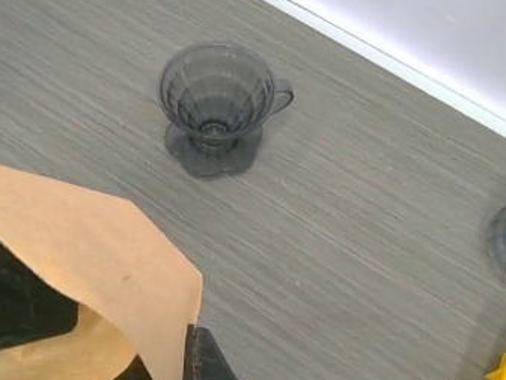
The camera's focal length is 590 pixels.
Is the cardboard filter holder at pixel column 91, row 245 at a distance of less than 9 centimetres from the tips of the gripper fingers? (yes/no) yes
